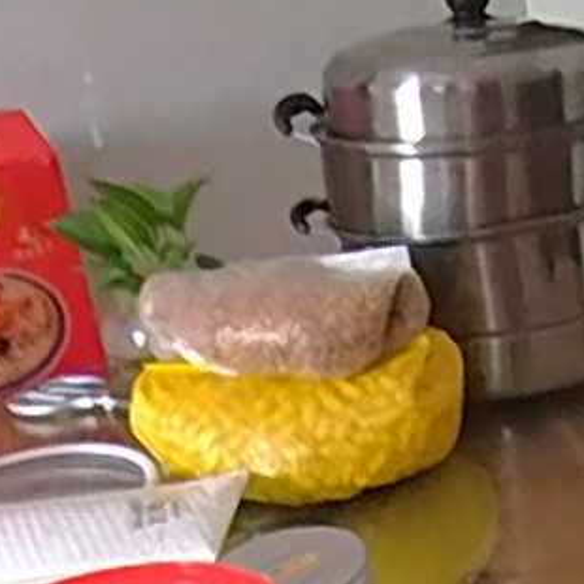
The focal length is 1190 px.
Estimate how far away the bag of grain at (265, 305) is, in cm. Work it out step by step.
Opposite edges: (144, 331), (431, 306)
Actual size ~ 22.4 cm
Size in pixels = sqrt((431 - 144)**2 + (331 - 306)**2) = 288 px
Depth = focal length * actual size / size in pixels = 1190 * 22.4 / 288 = 92.6 cm
